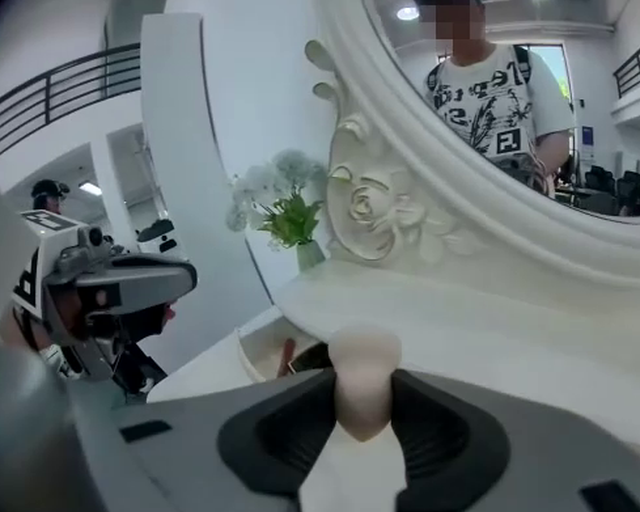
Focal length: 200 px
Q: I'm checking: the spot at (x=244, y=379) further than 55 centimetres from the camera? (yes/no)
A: No.
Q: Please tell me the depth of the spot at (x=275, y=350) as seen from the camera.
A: 28.2 centimetres from the camera.
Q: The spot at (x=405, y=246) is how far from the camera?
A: Roughly 22.6 centimetres.
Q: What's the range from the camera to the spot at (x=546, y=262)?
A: That's 10.1 centimetres.
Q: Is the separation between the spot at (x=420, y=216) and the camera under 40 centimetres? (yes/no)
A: Yes.
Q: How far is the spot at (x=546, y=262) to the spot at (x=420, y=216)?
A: approx 13.3 centimetres
